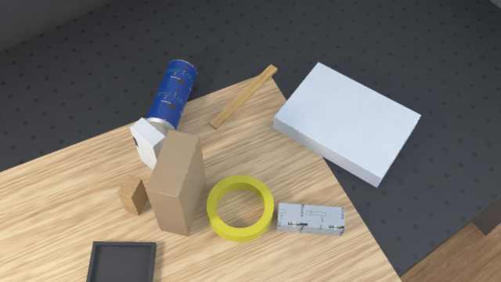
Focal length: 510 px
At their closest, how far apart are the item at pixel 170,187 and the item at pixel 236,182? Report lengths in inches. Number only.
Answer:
0.6
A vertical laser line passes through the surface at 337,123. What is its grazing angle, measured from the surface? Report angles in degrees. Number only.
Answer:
90
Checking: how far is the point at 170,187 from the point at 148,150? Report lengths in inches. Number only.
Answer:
5.1
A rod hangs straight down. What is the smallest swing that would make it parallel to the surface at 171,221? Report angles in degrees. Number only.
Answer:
0
